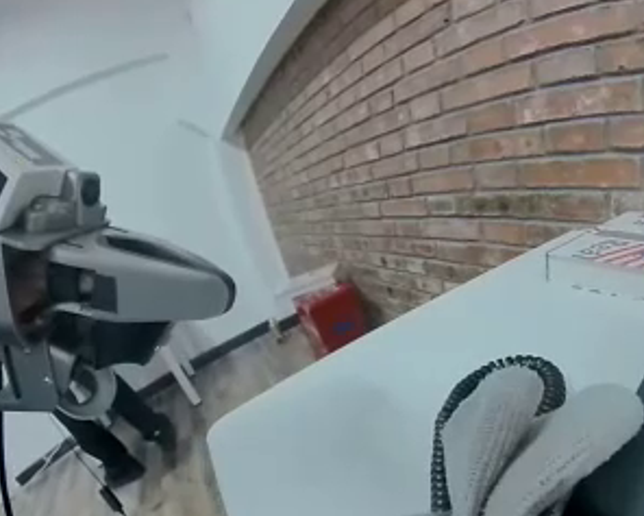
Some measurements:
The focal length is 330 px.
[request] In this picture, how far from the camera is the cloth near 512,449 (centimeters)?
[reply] 7.4 centimeters
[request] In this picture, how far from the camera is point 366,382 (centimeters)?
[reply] 25.1 centimeters
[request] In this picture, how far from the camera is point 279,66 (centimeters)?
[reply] 150.5 centimeters
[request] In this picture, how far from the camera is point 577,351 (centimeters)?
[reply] 17.9 centimeters
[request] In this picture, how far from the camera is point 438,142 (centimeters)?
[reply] 75.7 centimeters
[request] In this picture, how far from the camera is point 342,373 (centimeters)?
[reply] 27.7 centimeters
